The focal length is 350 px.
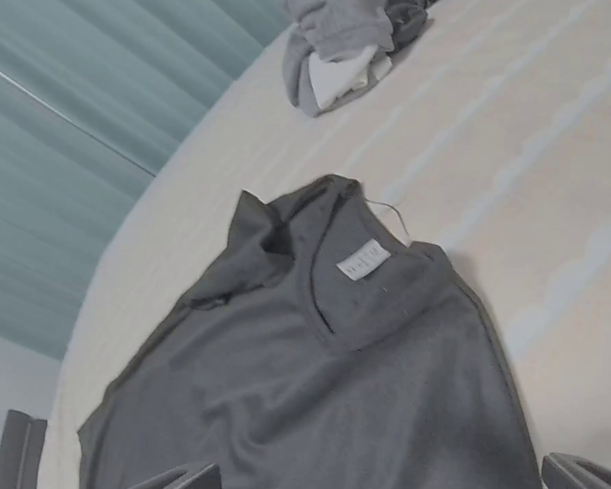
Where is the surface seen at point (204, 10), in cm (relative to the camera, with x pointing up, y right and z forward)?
(96.1, -44.3, 134.5)

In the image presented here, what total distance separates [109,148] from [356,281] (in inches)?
68.09

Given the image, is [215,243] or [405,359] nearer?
[405,359]

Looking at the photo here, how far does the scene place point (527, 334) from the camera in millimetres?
137

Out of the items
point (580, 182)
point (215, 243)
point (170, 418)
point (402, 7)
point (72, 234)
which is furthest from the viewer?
point (72, 234)

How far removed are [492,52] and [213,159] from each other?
0.601 m

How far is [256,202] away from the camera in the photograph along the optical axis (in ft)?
1.180

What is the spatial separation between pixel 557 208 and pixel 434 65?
0.228 m

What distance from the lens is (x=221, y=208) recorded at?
0.530 meters

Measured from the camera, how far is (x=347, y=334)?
0.212 m

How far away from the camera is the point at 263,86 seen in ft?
2.687

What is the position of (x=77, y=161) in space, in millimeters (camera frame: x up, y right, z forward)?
(409, -1097, 1589)

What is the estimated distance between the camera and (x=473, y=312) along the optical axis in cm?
15.9

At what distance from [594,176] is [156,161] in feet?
5.889

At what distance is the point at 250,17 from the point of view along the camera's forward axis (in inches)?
54.74

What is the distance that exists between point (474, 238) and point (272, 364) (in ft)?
0.545

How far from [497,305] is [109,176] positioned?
1878mm

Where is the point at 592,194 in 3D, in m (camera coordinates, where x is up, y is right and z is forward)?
(0.030, 0.144, 0.144)

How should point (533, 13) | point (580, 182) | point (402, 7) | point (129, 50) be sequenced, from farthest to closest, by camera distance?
point (129, 50) > point (402, 7) > point (533, 13) > point (580, 182)

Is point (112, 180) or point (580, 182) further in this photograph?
point (112, 180)

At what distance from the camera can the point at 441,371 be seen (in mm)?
156

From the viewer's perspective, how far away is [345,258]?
0.258 m

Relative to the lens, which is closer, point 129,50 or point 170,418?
point 170,418
